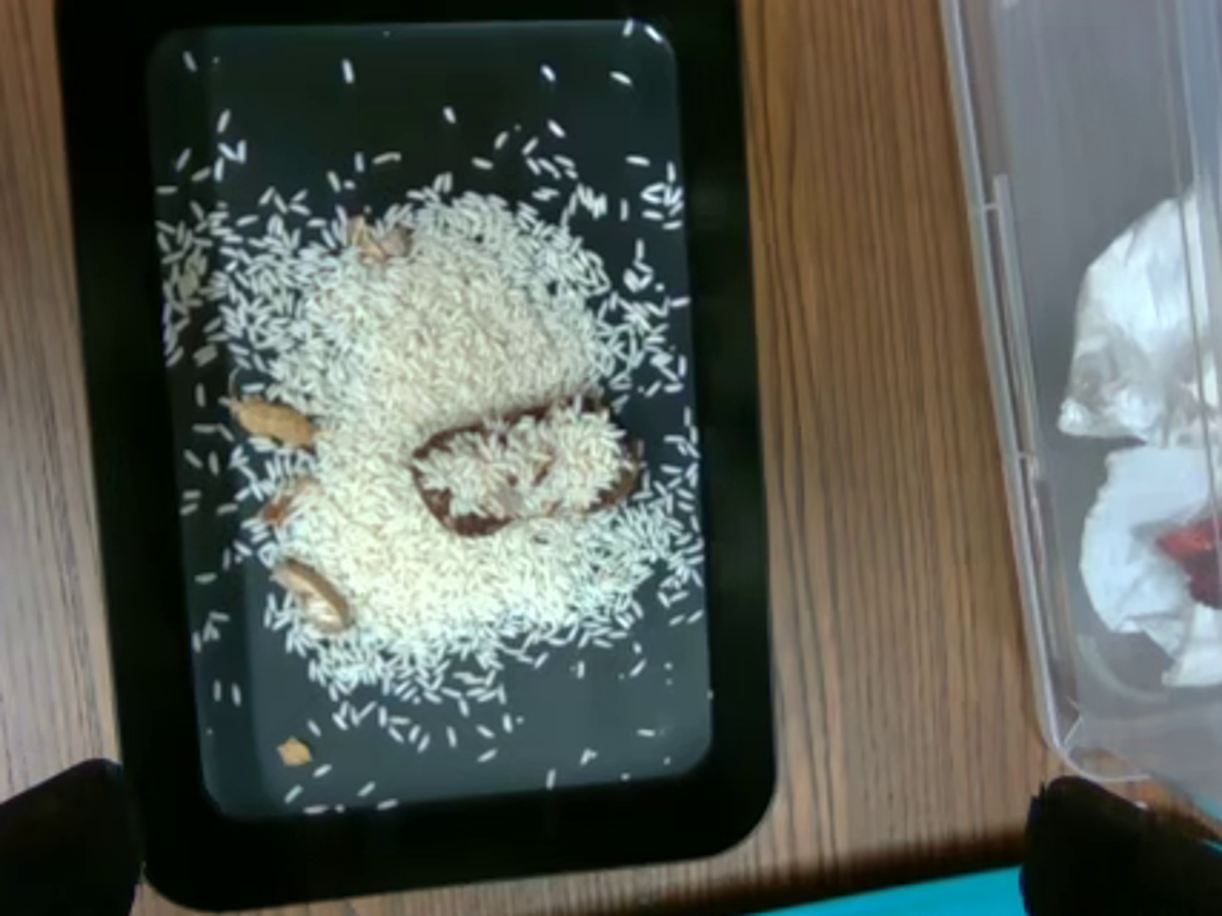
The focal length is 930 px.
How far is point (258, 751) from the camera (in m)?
0.297
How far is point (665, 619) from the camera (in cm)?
31.0
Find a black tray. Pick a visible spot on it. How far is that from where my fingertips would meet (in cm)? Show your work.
Where the fingertips would meet: pixel (579, 817), depth ≈ 9.5 cm
Black tray: pixel (671, 797), depth ≈ 31.3 cm
Ahead = object depth − fingertip depth = 31.3 − 9.5 = 21.8 cm
Right of the fingertips ≈ 2.9 cm
Down from the fingertips ≈ 7.0 cm
Straight-line distance = √(ahead² + right² + down²) = √(21.8² + 2.9² + 7.0²) = 23.1 cm
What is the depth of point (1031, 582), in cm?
32.6
